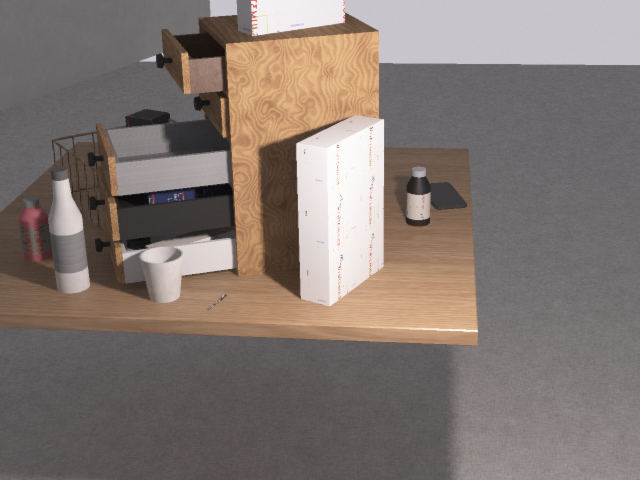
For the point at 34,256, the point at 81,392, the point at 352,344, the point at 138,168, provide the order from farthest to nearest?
the point at 352,344 > the point at 81,392 > the point at 34,256 > the point at 138,168

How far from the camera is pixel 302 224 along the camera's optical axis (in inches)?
70.74

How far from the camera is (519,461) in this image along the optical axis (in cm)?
250.2

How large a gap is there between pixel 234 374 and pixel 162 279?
112.6cm

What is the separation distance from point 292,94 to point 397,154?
80.5cm

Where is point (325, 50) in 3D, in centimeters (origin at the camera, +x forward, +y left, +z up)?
(183.6, -1.0, 33.7)

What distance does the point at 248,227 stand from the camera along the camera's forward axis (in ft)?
6.299

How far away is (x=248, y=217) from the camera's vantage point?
1.912m

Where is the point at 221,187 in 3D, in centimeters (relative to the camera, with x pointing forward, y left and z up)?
(203.1, 19.4, 10.3)

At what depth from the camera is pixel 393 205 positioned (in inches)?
89.89

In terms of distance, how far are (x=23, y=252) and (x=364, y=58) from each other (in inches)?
30.61

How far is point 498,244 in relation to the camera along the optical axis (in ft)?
12.236

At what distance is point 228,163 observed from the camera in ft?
6.172

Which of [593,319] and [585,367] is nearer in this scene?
[585,367]

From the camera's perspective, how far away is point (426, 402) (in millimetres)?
2756

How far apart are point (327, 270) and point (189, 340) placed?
4.543ft

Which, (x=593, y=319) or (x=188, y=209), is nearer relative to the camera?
(x=188, y=209)

